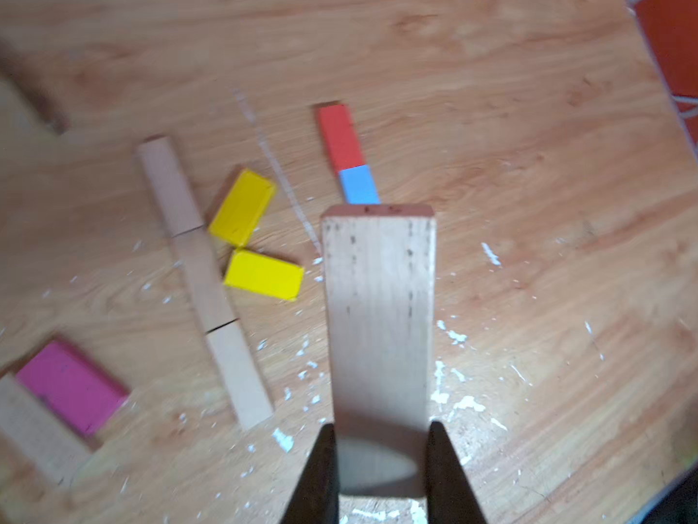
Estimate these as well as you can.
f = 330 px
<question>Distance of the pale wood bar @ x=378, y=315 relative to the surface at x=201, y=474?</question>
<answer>26.4 centimetres.</answer>
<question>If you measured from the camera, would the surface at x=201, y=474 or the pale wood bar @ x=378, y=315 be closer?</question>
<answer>The pale wood bar @ x=378, y=315.</answer>
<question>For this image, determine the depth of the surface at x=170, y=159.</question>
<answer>28.5 centimetres.</answer>
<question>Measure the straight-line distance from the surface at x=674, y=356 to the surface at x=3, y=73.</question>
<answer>71.1 centimetres.</answer>
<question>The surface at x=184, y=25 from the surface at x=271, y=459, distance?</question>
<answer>36.6 centimetres.</answer>
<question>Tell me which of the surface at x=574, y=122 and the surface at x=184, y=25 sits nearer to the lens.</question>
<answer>The surface at x=184, y=25.</answer>
